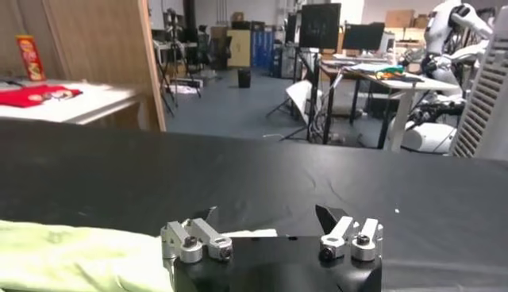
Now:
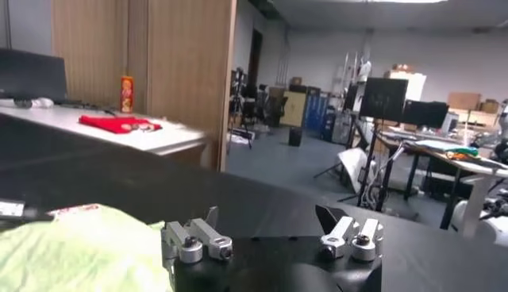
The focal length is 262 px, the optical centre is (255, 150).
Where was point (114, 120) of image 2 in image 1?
[19, 91]
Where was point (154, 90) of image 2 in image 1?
[66, 49]
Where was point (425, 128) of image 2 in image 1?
[364, 51]
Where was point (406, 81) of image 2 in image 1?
[339, 5]
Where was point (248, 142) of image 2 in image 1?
[196, 91]
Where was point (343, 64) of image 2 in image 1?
out of view
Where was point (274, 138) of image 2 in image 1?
[223, 82]
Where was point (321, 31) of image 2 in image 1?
out of view
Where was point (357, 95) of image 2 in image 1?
[296, 25]
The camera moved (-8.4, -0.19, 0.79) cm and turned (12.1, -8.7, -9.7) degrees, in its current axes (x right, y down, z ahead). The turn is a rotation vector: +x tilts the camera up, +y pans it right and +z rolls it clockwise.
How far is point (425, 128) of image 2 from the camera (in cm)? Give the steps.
Match in image 1: (364, 51)
Lens distortion: small
Corrected for the turn = (364, 51) rotated by (-12.1, 8.7, 9.7) degrees = (419, 128)
Shift in x = 419 - 425 = -6 px, too small to triangulate
Depth ~ 366.2 cm
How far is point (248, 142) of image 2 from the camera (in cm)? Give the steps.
Match in image 1: (196, 91)
Lens distortion: small
Corrected for the turn = (196, 91) rotated by (-12.1, 8.7, 9.7) degrees = (243, 142)
Shift in x = 243 - 248 = -5 px, too small to triangulate
Depth ~ 499.7 cm
